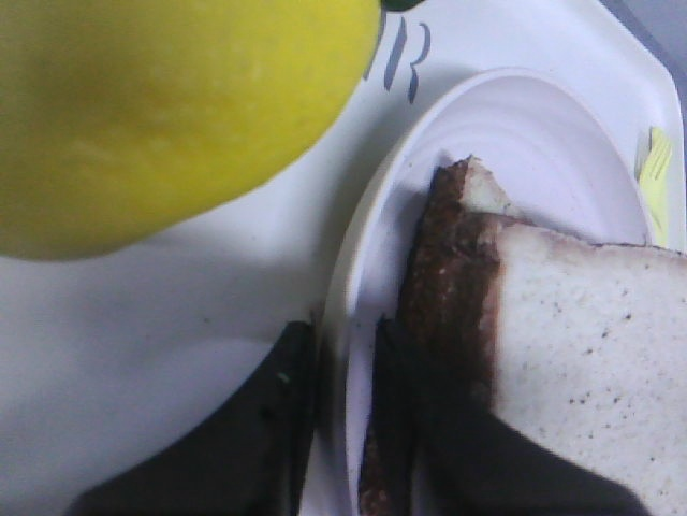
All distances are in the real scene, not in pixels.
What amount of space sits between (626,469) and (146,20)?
17.5cm

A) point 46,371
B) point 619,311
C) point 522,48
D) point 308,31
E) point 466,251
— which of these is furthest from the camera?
point 522,48

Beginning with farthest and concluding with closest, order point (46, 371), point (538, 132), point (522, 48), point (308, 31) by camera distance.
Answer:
point (522, 48) → point (538, 132) → point (46, 371) → point (308, 31)

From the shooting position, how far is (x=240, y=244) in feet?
0.439

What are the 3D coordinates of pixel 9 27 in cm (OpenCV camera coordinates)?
(-3.8, -2.4, 6.0)

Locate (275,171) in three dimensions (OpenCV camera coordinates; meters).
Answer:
(-0.012, -0.011, 0.090)

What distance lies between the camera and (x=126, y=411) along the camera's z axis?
112 mm

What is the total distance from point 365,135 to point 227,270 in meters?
0.065

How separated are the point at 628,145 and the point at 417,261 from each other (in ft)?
0.725

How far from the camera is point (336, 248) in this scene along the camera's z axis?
15.5 centimetres

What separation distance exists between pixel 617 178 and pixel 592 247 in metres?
0.078

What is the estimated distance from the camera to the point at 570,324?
0.144 m

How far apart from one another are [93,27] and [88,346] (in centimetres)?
6.9

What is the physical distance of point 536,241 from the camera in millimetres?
136

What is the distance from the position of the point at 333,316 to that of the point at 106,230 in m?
0.057

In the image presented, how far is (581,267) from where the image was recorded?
0.483 ft

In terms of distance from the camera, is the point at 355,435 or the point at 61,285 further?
the point at 355,435

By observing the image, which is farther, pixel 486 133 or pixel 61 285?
pixel 486 133

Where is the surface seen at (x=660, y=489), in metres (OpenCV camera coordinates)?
(0.104, 0.084, 0.174)

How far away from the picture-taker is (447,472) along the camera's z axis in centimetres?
6.5

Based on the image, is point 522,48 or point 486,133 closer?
point 486,133

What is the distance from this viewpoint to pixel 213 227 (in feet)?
0.423

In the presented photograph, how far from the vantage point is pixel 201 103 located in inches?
2.80
